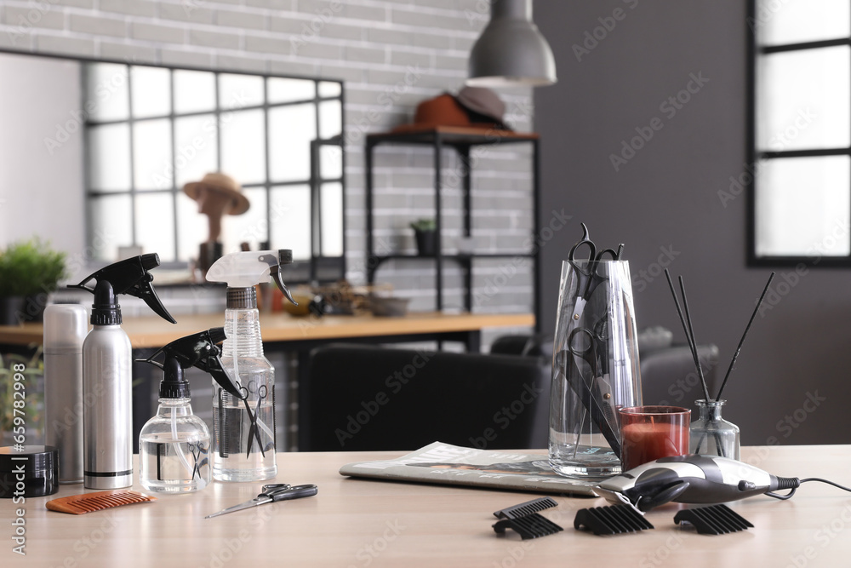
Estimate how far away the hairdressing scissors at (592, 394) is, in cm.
251.2
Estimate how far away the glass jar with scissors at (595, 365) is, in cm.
252.3
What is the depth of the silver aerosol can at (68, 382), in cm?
252.7
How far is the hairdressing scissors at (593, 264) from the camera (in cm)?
253.4
